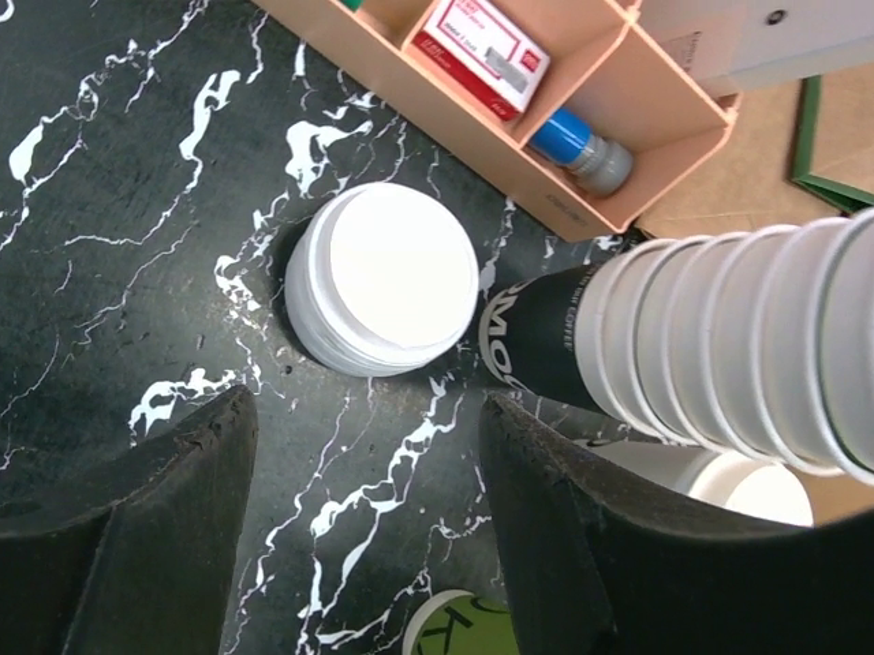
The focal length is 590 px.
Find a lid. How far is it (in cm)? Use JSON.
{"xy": [403, 259], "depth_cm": 27.2}
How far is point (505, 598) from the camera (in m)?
0.36
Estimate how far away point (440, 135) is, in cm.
33.3
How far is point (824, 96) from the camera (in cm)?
41.7
